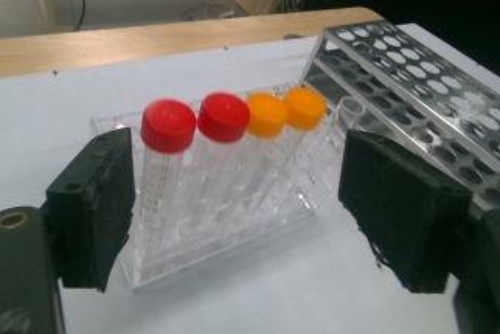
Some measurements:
Suppose a straight sweep across the picture passes the red cap at pixel [168, 118] and then the orange cap at pixel [267, 111]. Does it end on the right or left side?
(A) right (B) left
(A) right
Supposing the image were spun a quarter turn twice, would the orange cap at pixel [267, 111] lie to the left or right of the red cap at pixel [168, 118]?
(A) right (B) left
(B) left
